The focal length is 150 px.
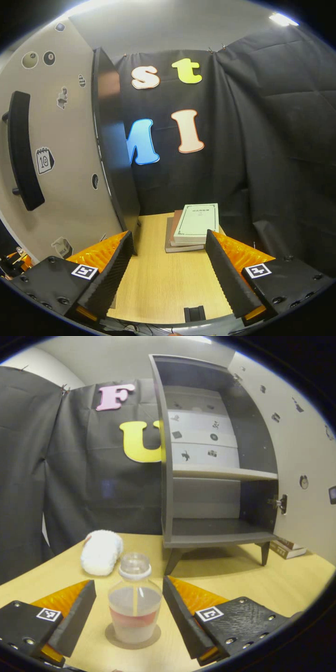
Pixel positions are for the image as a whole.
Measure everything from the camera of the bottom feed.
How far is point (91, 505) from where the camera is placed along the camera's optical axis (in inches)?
32.09

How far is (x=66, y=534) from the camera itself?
31.41 inches

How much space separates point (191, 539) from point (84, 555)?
323 millimetres

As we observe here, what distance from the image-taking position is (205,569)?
46.1 centimetres

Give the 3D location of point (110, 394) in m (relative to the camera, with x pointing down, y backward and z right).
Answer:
(-0.965, -0.792, -0.360)

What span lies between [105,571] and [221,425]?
890 mm

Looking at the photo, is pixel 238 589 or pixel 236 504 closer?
pixel 238 589

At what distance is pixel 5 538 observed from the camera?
0.390 metres

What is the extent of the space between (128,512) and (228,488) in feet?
1.849

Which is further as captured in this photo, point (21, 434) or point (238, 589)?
point (21, 434)

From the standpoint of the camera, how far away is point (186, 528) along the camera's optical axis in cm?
50.2

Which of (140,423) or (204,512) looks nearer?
(204,512)

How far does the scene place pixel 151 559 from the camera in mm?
553

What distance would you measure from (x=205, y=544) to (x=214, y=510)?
32.5 centimetres

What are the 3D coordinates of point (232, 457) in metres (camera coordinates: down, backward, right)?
(-0.250, -0.665, 0.335)

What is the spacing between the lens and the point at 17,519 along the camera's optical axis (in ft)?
1.586

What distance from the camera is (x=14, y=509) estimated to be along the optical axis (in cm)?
47.1
